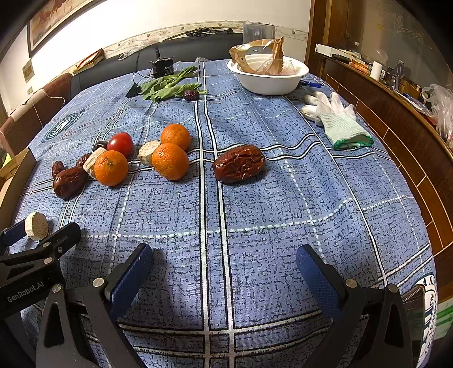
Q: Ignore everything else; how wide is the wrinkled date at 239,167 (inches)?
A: 1.1 inches
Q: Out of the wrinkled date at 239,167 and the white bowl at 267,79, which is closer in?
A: The wrinkled date
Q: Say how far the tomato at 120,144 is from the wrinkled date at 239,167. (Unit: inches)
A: 5.1 inches
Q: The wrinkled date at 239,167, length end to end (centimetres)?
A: 4.4 centimetres
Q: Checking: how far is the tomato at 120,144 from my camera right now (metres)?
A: 0.159 metres
